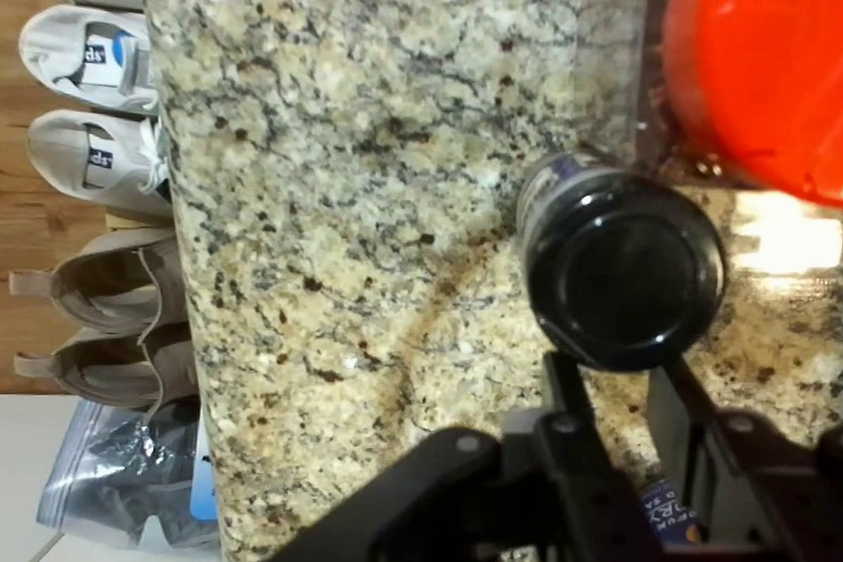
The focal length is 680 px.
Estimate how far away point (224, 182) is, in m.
0.248
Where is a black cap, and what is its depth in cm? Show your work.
Pixel: (627, 272)
Endpoints: (539, 319), (716, 234)
Apparent span = √((716 − 539)² + (319 − 234)²) = 196 px
Physical span ≈ 4.3 cm
Depth = focal length × physical span ÷ apparent span = 680 × 4.3 ÷ 196 = 14.9 cm
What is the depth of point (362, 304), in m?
0.264
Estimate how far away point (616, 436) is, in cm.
28.4
